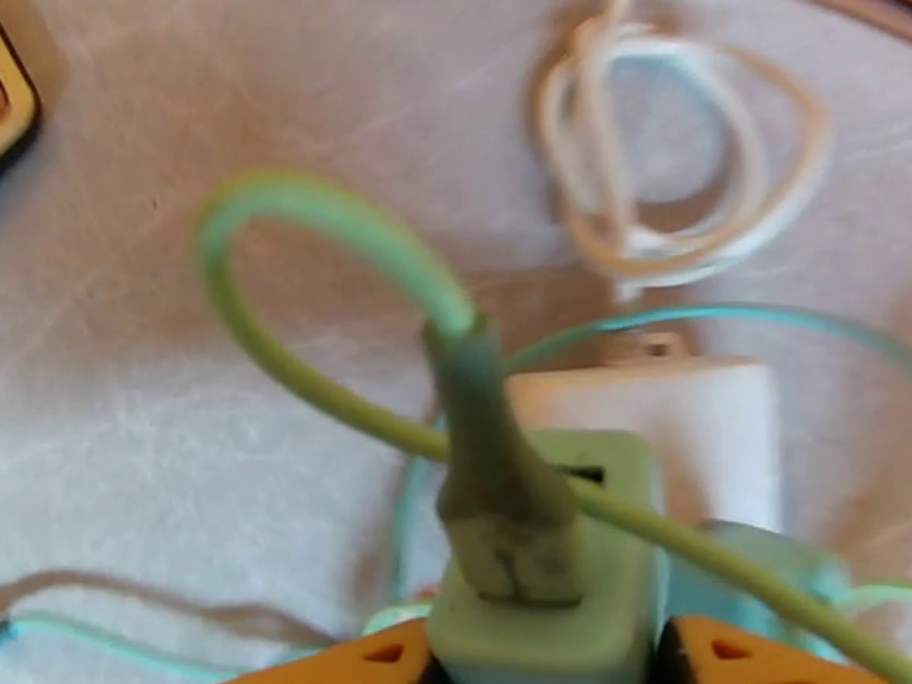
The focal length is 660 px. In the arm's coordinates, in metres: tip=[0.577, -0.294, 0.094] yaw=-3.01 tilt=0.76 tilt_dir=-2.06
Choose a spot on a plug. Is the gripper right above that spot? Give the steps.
Plug: at (542, 587)
Spot straight below the gripper: (409, 531)
Error right in the picture: about -0.016 m (measured parallel to the ground, though from here the point appears right of the landing spot)
Error up in the picture: about 0.015 m (measured parallel to the ground, though from here the point appears below the landing spot)
Picture right, in the arm's axes = (cos(yaw), sin(yaw)) = (cos(-3.01), sin(-3.01)) = (-0.991, -0.131)
Picture up, in the arm's axes = (-sin(yaw), cos(yaw)) = (0.131, -0.991)
Move = error right * picture right + error up * picture up = -0.016 * (-0.991, -0.131) + 0.015 * (0.131, -0.991) = (0.018, -0.013) m
Goal = tip + move = (0.577, -0.294) + (0.018, -0.013) = (0.595, -0.307) m
Length of the move = sqrt(0.018^2 + (-0.013)^2) = 0.022 m
Lined up (within 0.02 m)? 0.022 >= 0.02, so no
